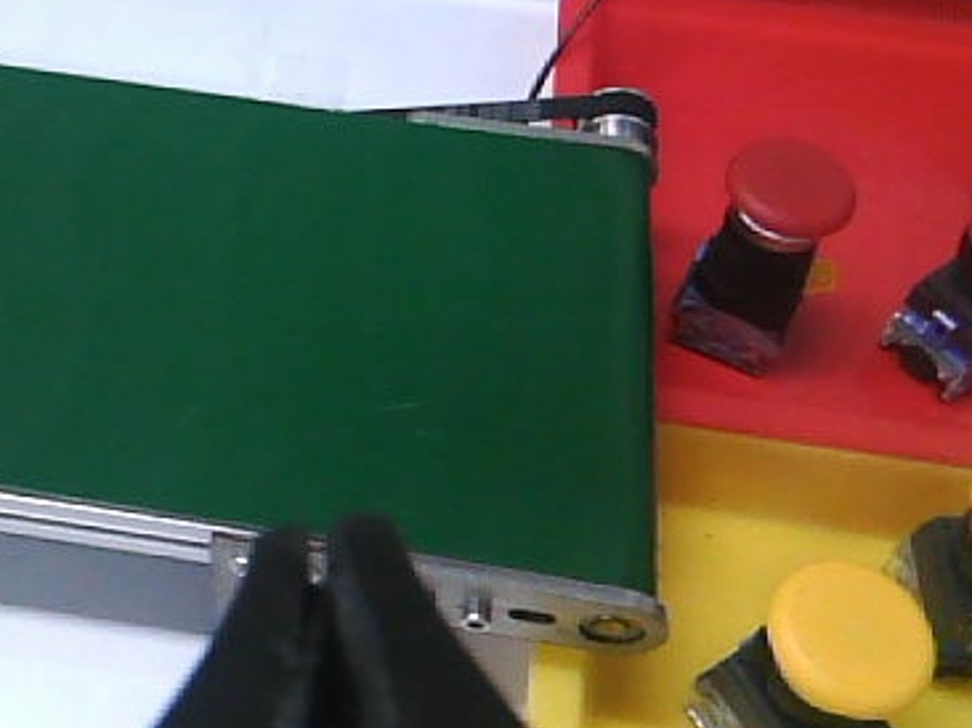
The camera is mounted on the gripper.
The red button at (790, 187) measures 36 millimetres across.
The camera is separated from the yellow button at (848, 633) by 301 millimetres.
